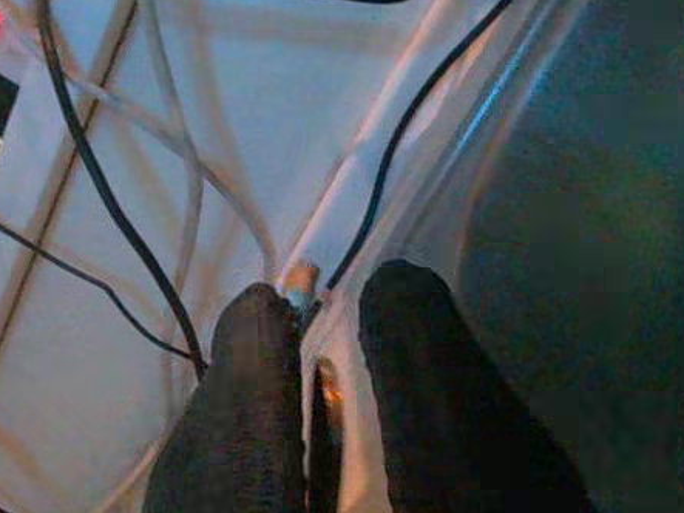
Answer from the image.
1. camera to point (108, 320) distance pls
417 mm
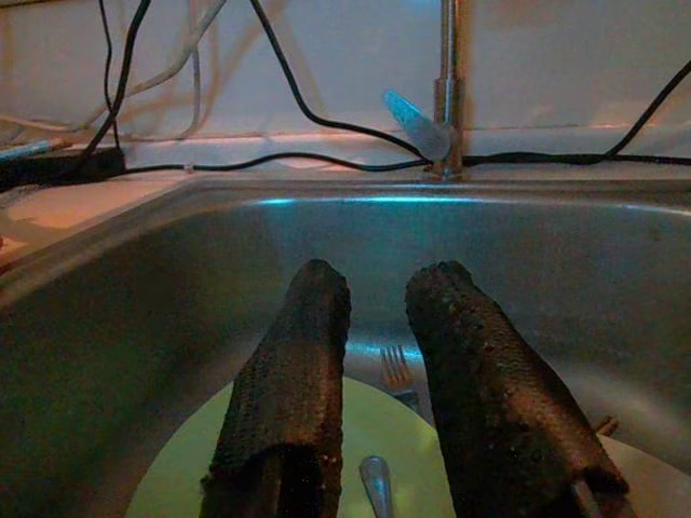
2. camera to point (125, 479) distance pls
315 mm
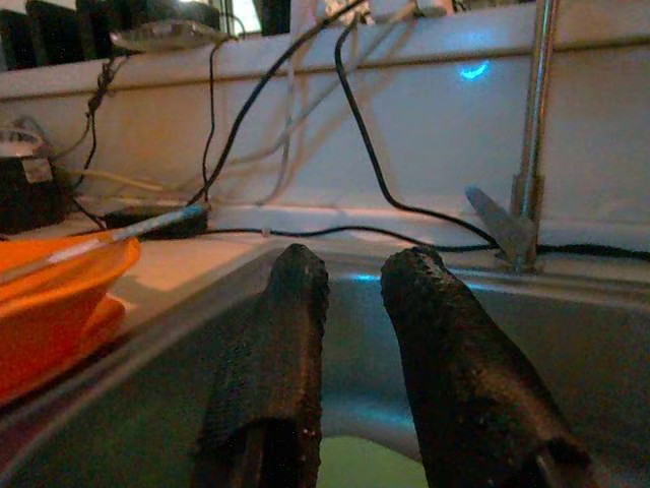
3. camera to point (404, 16) distance pls
371 mm
